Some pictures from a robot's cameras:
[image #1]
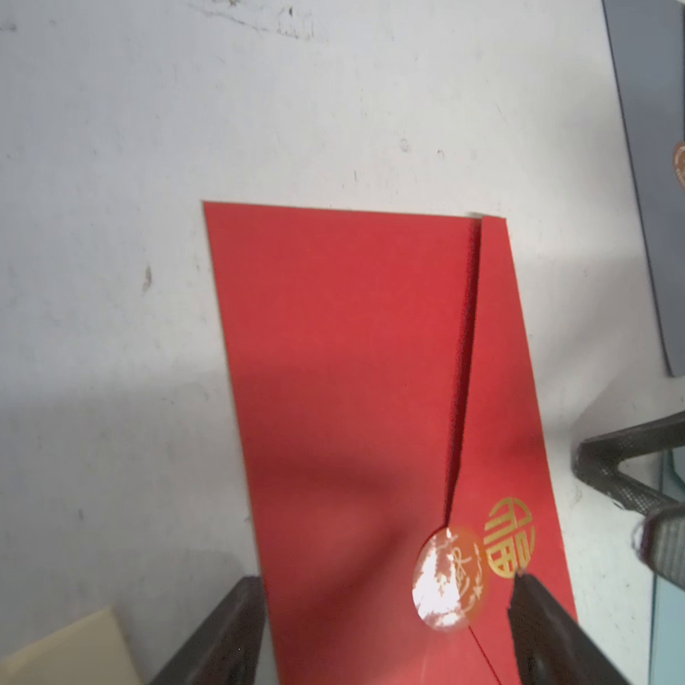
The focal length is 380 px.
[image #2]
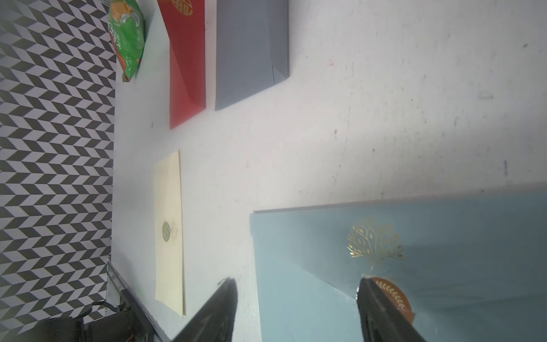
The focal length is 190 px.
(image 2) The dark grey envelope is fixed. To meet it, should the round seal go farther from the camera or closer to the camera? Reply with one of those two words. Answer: Closer
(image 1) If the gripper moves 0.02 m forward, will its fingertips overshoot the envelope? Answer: No
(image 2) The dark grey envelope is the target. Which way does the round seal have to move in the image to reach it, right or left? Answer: Right
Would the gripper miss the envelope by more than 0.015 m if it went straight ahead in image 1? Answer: Yes
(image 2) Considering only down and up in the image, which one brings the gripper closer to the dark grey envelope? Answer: Up
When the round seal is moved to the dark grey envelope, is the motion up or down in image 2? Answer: Up
